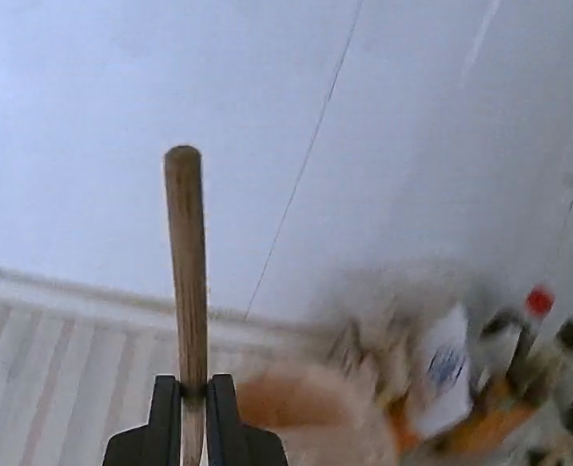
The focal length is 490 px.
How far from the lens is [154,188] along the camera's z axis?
44.3cm

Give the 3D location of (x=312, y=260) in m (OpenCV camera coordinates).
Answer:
(0.028, 0.028, 0.511)

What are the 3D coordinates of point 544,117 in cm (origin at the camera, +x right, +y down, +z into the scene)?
(24.5, -10.8, 40.5)

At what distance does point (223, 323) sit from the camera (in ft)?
1.846

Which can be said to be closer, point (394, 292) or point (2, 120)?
point (2, 120)

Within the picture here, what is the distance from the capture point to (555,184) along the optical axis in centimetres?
45.3

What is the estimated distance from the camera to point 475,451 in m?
0.507

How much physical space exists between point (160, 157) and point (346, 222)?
188 millimetres

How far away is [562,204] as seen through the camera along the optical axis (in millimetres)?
469

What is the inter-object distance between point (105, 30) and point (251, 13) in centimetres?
11.3

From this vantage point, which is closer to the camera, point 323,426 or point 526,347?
point 323,426

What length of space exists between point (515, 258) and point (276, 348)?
1.003ft

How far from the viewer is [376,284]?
0.517 m

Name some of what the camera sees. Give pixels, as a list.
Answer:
- thick wooden utensil handle [185,270]

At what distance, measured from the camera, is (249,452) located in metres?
0.088

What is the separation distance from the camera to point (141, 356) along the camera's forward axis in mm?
533

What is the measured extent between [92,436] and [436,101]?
457 millimetres

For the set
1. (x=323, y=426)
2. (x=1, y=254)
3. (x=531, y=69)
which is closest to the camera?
(x=323, y=426)
